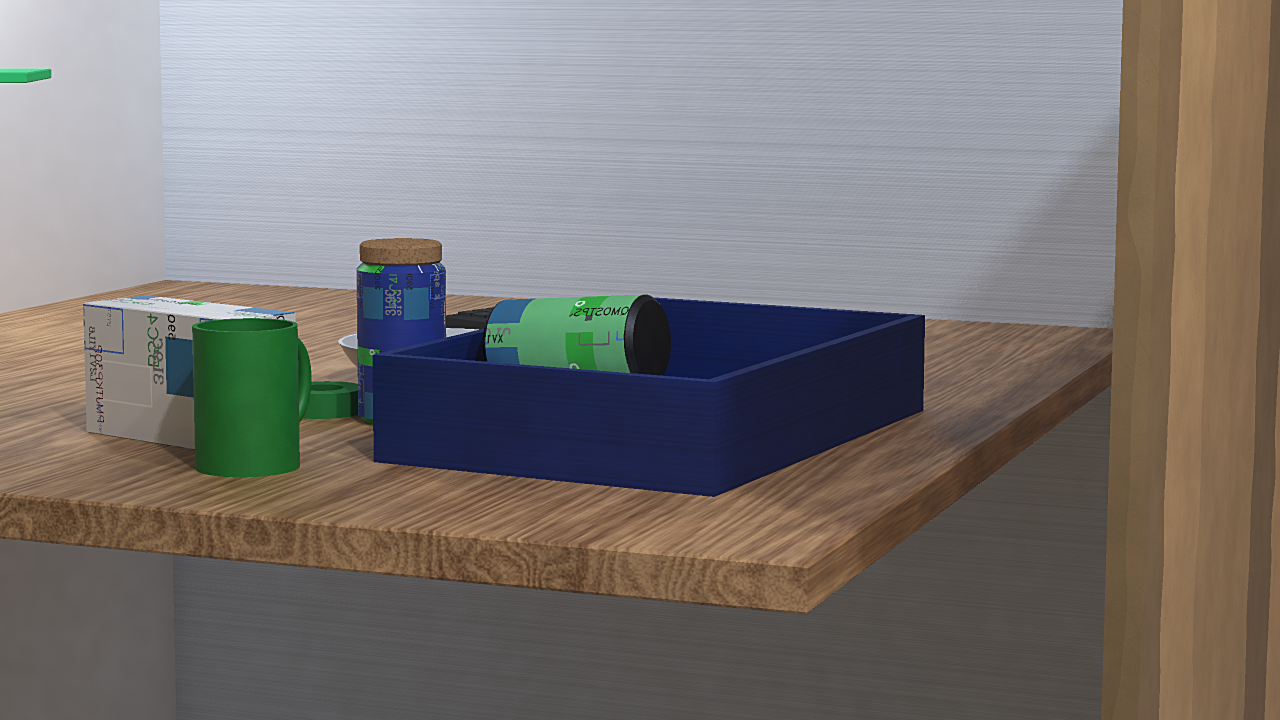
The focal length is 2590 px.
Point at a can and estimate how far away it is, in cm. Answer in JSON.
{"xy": [580, 333], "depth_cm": 181.1}
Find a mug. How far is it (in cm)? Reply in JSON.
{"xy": [248, 396], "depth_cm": 172.4}
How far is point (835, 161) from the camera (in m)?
2.561
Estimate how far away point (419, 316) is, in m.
1.912
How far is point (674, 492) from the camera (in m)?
1.684
